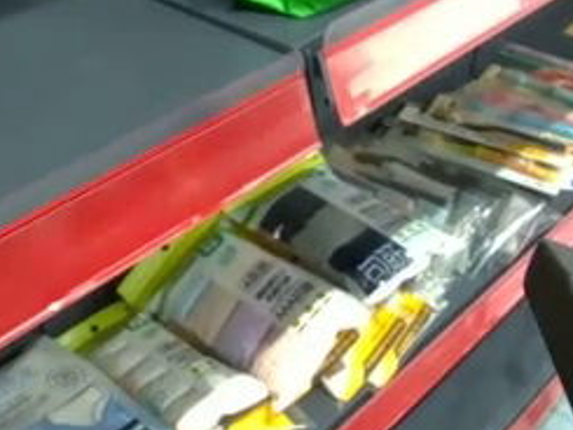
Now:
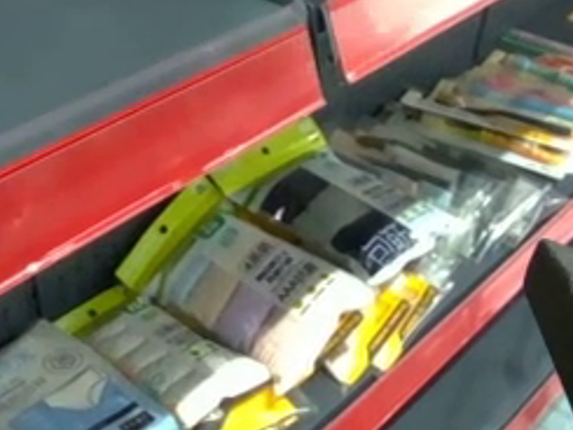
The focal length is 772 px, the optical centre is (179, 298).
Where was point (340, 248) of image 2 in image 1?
[337, 267]
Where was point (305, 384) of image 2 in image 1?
[302, 401]
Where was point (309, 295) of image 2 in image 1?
[307, 314]
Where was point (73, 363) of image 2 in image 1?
[76, 380]
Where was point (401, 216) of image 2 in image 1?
[396, 235]
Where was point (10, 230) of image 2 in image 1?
[21, 278]
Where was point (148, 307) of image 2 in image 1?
[149, 324]
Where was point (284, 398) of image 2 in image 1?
[282, 414]
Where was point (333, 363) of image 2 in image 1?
[329, 380]
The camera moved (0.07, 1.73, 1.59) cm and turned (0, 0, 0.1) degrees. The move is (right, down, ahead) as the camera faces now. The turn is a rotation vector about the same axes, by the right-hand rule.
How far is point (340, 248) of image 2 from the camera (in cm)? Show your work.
Same point in image 1: (337, 267)
Lens distortion: small
With the camera's turn undone = (337, 267) rotated by (0, 0, -0.1) degrees = (337, 267)
Shift in y = 267 − 248 = 19 px
Pixels from centre = 267 − 298 = -31 px
Depth = (focal length × move down − pixels from centre × move ahead) / shift = (772 × 1.73 − (-31) × 1.59) / 19 = (1335.56 − (-49.29)) / 19 = 1384.85 / 19 = 72.9 cm
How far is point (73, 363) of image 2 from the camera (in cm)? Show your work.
Same point in image 1: (76, 380)
Lens distortion: small
With the camera's turn undone = (76, 380) rotated by (0, 0, -0.1) degrees = (76, 380)
Shift in y = 380 − 363 = 17 px
Pixels from centre = 380 − 298 = 82 px
Depth = (focal length × move down − pixels from centre × move ahead) / shift = (772 × 1.73 − 82 × 1.59) / 17 = (1335.56 − 130.38) / 17 = 1205.18 / 17 = 70.9 cm
